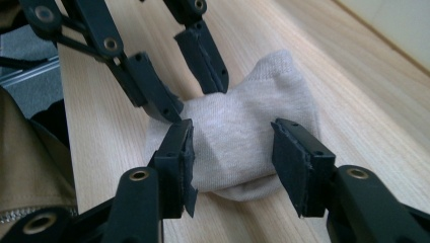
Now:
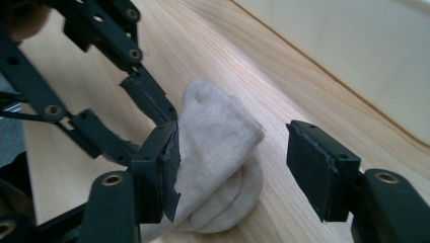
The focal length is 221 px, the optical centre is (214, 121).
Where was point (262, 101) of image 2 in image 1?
[307, 64]
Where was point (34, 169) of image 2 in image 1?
[73, 109]
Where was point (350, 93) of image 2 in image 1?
[409, 63]
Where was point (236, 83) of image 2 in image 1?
[280, 44]
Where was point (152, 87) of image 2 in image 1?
moved
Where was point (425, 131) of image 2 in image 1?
out of view
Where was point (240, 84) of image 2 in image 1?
[285, 45]
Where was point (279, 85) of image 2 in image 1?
[327, 49]
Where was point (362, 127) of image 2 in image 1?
[420, 99]
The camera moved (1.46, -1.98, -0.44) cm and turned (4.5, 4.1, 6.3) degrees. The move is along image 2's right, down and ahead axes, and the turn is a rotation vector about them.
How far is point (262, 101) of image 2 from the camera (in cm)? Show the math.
Same point in image 1: (307, 64)
Lens distortion: small
With the camera's turn undone = (307, 64) rotated by (-4.5, -4.1, -6.3) degrees = (282, 75)
Shift in y = 75 - 101 = -26 px
Pixels from centre = 75 - 121 = -46 px
Depth = (focal length × move down - pixels from centre × move ahead) / shift = (221 × (-1.98) - (-46) × (-0.44)) / (-26) = (-437.58 - 20.24) / (-26) = -457.82 / (-26) = 17.6 cm
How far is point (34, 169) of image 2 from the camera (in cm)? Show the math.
Same point in image 1: (73, 109)
Lens distortion: small
With the camera's turn undone = (73, 109) rotated by (-4.5, -4.1, -6.3) degrees = (50, 143)
Shift in y = 143 - 169 = -26 px
Pixels from centre = 143 - 121 = 22 px
Depth = (focal length × move down - pixels from centre × move ahead) / shift = (221 × (-1.98) - 22 × (-0.44)) / (-26) = (-437.58 - (-9.68)) / (-26) = -427.9 / (-26) = 16.5 cm
